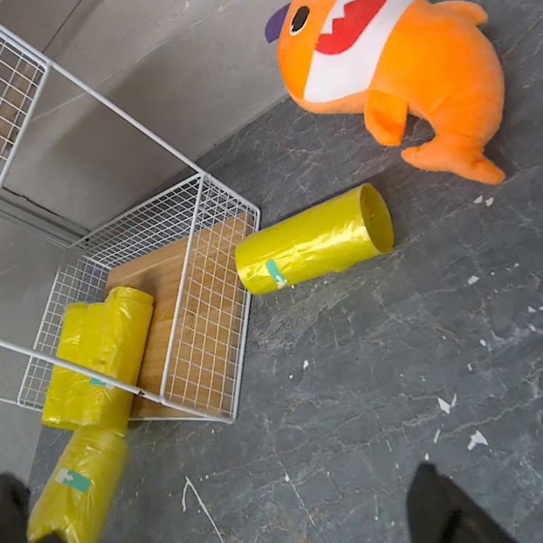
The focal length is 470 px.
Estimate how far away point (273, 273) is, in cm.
38.9
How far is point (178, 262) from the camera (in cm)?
55.6
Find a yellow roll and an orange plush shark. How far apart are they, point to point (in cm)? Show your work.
Yellow roll: at (337, 234), depth ≈ 34.5 cm
Orange plush shark: at (384, 54), depth ≈ 34.6 cm
Difference across the image ≈ 12.9 cm
Depth difference = 34.6 - 34.5 = 0.1 cm
Straight-line distance = √(difference across the image² + depth difference²) = √(12.9² + 0.1²) = 12.9 cm
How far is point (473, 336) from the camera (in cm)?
28.7
